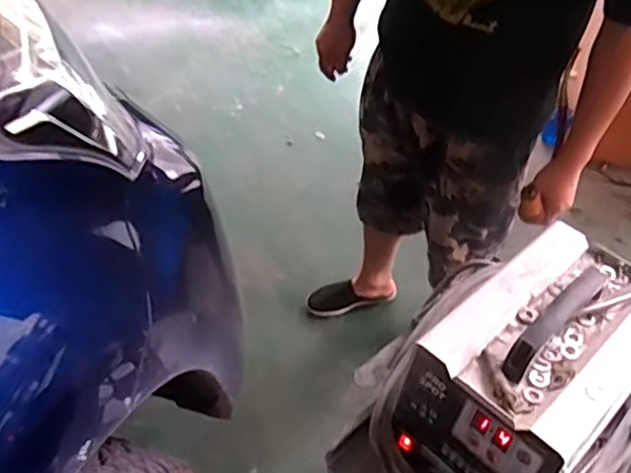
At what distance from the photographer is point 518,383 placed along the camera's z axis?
0.689 meters

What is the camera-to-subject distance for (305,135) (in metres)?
2.395

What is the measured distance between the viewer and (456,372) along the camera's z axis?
700mm

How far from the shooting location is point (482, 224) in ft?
4.101

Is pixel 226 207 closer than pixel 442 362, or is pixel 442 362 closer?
pixel 442 362

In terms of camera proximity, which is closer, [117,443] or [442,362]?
[442,362]

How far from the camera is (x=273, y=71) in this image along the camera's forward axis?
271.7 centimetres

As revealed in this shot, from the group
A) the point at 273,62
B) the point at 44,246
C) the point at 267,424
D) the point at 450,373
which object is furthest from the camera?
the point at 273,62

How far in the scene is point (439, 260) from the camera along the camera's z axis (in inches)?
53.09

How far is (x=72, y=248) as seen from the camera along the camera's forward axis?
0.814 metres

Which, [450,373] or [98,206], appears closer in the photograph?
[450,373]

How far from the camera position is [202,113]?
8.360 ft

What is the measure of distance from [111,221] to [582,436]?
2.025 ft

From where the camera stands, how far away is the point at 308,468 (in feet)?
4.856

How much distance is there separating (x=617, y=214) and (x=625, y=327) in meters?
1.477

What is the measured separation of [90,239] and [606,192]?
5.937 feet

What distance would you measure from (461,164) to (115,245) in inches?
24.73

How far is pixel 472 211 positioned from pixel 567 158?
233 mm

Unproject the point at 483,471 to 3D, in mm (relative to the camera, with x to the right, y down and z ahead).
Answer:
(200, 280, 722)

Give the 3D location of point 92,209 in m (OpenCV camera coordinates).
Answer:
(-0.270, -0.032, 0.812)

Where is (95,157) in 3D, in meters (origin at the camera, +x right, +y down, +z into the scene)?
(-0.264, -0.096, 0.807)

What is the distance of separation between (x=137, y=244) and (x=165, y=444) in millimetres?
893

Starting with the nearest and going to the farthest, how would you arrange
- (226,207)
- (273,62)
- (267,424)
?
(267,424) < (226,207) < (273,62)
